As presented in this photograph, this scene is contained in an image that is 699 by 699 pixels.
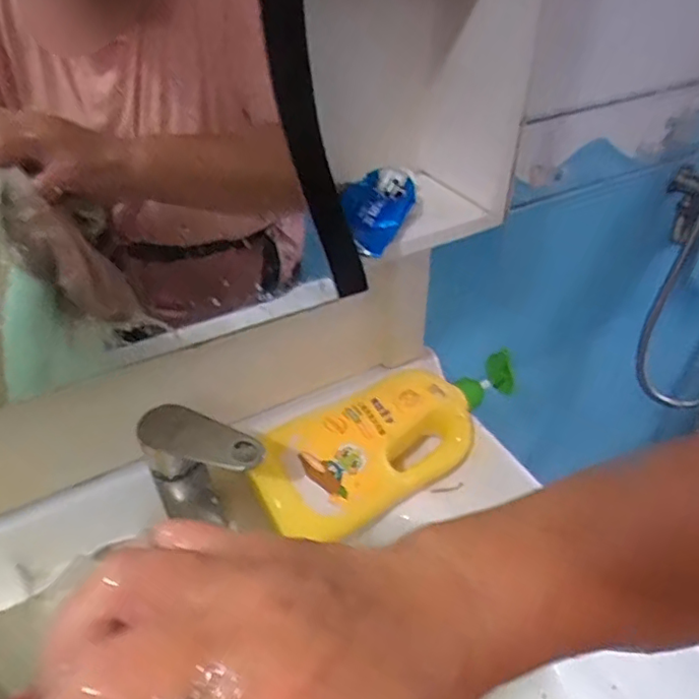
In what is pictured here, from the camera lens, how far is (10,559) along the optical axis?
528mm

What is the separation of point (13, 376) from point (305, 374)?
299 millimetres

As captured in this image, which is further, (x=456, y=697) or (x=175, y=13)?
(x=175, y=13)

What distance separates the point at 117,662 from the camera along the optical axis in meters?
0.153

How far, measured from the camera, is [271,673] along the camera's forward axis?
0.149 metres

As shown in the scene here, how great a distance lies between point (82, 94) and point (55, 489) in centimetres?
43.6

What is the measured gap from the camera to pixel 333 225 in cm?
37.3

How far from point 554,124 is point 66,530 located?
0.626 meters

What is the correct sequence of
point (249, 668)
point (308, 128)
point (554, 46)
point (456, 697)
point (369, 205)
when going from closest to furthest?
point (249, 668) → point (456, 697) → point (308, 128) → point (369, 205) → point (554, 46)

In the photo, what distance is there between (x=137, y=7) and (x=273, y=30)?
0.433m

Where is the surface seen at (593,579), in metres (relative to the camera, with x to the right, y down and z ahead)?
(0.088, 0.083, 0.218)

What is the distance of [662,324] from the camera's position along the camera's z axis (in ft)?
3.558

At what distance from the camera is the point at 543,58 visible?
814 mm

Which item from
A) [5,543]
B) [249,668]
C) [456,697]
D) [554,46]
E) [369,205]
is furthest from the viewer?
[554,46]

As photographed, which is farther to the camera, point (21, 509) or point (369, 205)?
point (21, 509)

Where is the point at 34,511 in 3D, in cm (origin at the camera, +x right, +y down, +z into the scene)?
(-28.0, 14.4, 53.9)

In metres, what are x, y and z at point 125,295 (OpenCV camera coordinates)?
(-0.192, -0.047, 0.519)

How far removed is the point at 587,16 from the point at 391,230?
43.4 centimetres

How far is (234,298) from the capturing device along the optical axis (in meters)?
0.961

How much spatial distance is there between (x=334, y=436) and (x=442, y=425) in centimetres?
10.7

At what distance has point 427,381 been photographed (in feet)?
1.996

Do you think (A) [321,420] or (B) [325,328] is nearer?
(A) [321,420]

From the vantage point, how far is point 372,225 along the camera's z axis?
0.438 meters
